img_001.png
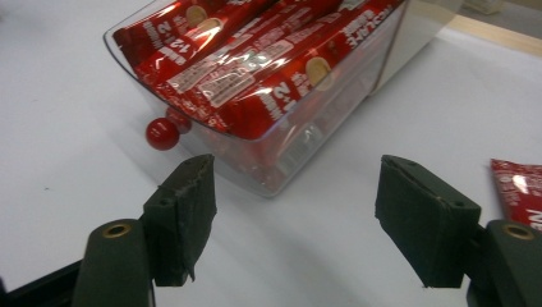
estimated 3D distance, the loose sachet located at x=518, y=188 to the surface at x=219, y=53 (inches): 7.2
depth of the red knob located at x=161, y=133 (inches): 5.6
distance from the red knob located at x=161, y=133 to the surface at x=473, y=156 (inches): 7.7
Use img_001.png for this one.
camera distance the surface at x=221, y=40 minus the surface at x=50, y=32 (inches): -4.1
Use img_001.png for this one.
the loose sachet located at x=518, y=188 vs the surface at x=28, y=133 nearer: loose sachet located at x=518, y=188
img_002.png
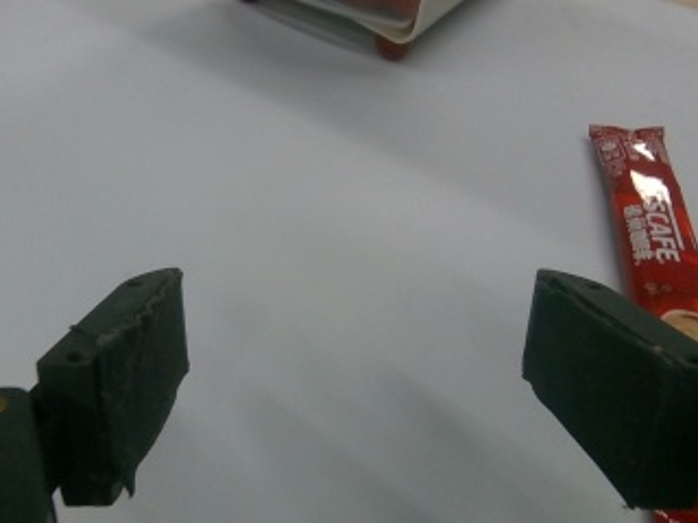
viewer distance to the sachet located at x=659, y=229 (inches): 6.2
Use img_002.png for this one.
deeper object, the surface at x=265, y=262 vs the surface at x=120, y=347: surface at x=265, y=262
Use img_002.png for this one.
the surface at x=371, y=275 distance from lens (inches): 6.0
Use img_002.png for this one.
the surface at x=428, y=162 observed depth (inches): 7.4
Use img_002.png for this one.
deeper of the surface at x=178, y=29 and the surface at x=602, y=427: surface at x=178, y=29
